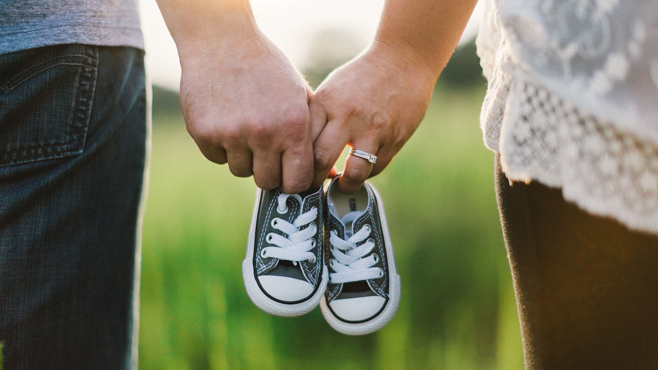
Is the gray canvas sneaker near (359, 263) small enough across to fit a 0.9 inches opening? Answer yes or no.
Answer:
no
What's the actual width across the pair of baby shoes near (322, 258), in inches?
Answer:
About 4.7 inches.
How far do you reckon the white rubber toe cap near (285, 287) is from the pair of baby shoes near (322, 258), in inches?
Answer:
Looks like 1.6 inches.
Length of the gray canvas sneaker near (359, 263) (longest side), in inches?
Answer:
4.7 inches end to end.
